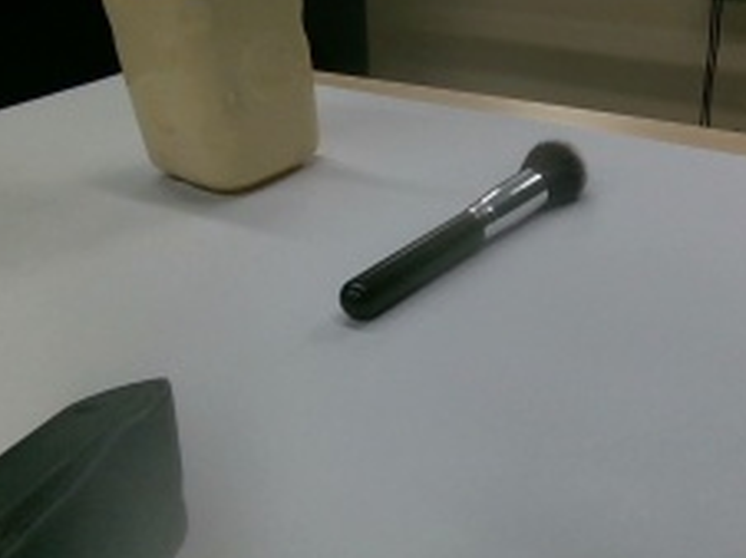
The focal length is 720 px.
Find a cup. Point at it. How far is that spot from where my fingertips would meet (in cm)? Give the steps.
Where the fingertips would meet: at (517, 397), depth: about 11.2 cm
Cup: at (203, 14), depth: about 33.9 cm
Ahead = object depth - fingertip depth = 33.9 - 11.2 = 22.7 cm
Right of the fingertips: about -13.1 cm
Down from the fingertips: about -16.9 cm
Straight-line distance = sqrt(ahead^2 + right^2 + down^2) = sqrt(22.7^2 + (-13.1)^2 + (-16.9)^2) = 31.2 cm
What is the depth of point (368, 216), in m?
0.369
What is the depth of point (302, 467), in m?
0.224
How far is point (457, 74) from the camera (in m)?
1.677
